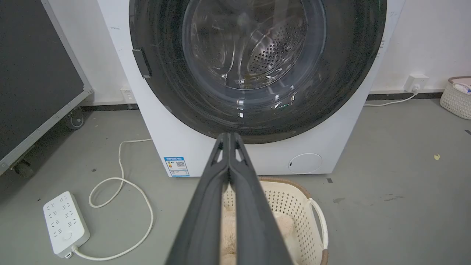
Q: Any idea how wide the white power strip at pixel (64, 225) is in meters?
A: approx. 0.109 meters
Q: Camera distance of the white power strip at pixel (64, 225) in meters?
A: approx. 0.552 meters
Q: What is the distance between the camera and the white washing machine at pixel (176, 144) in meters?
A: approx. 0.562 meters
